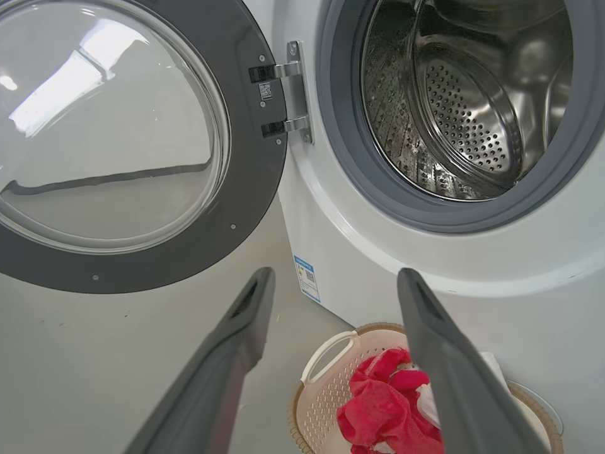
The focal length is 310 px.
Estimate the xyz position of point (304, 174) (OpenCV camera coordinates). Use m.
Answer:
(0.002, -0.093, 0.562)

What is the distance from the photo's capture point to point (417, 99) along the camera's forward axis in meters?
0.755

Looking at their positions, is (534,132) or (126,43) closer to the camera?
(126,43)

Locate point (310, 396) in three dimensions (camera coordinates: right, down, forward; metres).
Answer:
(0.010, 0.250, 0.435)

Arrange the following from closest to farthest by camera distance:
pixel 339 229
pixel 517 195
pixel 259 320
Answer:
1. pixel 259 320
2. pixel 517 195
3. pixel 339 229

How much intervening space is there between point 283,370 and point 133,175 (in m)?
0.459

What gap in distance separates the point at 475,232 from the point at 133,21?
0.468m

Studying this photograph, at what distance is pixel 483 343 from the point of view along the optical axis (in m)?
0.390

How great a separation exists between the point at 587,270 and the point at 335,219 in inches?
14.12

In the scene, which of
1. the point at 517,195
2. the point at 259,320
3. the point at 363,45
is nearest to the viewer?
the point at 259,320

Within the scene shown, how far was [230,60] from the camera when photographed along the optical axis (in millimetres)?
436

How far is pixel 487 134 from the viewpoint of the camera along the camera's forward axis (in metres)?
0.659

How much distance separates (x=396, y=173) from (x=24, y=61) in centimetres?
48.6

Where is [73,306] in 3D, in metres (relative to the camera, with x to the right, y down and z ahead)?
(-0.698, 0.242, 0.955)

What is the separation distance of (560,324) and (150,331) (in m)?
0.862

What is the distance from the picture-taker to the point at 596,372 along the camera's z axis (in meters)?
0.287

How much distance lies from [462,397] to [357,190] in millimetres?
452

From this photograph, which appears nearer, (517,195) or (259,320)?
(259,320)

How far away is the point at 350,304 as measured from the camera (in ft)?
2.035

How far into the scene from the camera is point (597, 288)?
0.854 feet

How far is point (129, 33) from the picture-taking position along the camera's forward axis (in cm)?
37.0

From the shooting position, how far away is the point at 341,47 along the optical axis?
43.4cm

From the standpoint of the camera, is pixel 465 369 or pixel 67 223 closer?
pixel 465 369
